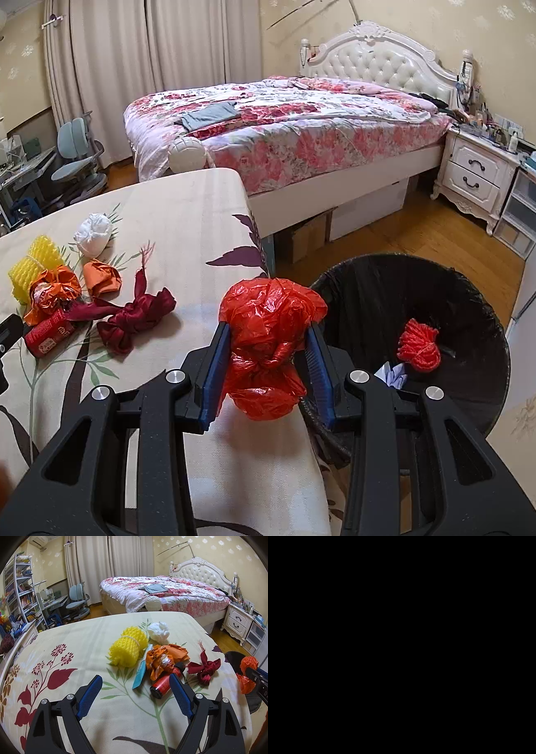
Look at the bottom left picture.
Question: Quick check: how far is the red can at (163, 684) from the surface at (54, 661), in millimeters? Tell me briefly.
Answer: Somewhere around 260mm.

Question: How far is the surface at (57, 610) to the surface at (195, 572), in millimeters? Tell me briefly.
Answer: Estimated: 3422mm.

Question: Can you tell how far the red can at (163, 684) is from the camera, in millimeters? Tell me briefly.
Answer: 130mm, roughly.

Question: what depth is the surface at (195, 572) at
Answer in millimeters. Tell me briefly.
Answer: Roughly 1551mm from the viewpoint.

